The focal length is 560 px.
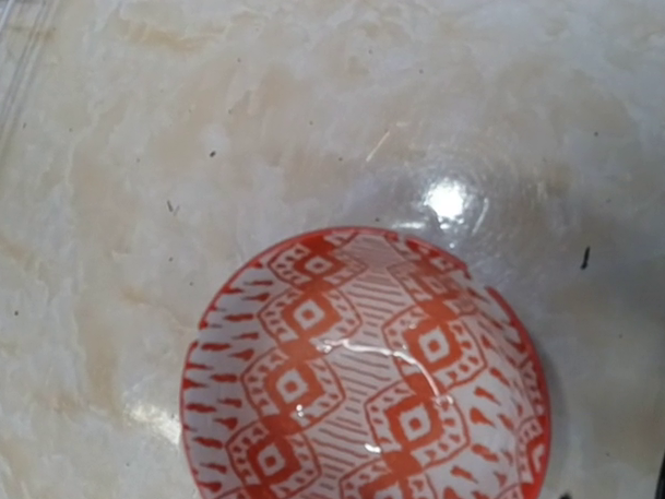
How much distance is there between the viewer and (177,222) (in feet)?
0.84

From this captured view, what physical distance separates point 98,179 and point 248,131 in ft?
0.29

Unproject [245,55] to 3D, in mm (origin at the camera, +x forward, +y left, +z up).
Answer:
(253, 41, 92)

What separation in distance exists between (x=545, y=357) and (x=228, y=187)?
15.1cm

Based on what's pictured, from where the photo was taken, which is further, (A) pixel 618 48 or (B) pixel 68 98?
(B) pixel 68 98

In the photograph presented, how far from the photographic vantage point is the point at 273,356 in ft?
0.68

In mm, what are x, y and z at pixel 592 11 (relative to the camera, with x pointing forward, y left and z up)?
(201, -104, 95)

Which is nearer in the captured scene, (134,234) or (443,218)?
(443,218)

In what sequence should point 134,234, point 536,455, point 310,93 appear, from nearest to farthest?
point 536,455
point 310,93
point 134,234

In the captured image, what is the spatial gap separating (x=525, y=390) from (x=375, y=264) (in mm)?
63

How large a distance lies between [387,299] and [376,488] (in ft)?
0.23

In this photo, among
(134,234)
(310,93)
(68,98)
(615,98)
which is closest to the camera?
(615,98)

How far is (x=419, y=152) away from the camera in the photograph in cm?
22.0

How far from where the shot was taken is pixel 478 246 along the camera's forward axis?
208 millimetres

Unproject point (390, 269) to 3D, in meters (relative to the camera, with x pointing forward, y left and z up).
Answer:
(0.184, -0.019, -0.006)

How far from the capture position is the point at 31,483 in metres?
0.27

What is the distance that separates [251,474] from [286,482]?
0.047 ft

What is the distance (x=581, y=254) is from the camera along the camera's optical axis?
0.639 ft

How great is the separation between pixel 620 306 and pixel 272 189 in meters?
0.15

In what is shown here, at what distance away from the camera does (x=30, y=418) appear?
27.7 centimetres

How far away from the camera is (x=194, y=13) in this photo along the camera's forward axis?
0.27 metres

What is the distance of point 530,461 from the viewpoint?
0.15m

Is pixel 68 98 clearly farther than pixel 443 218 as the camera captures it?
Yes
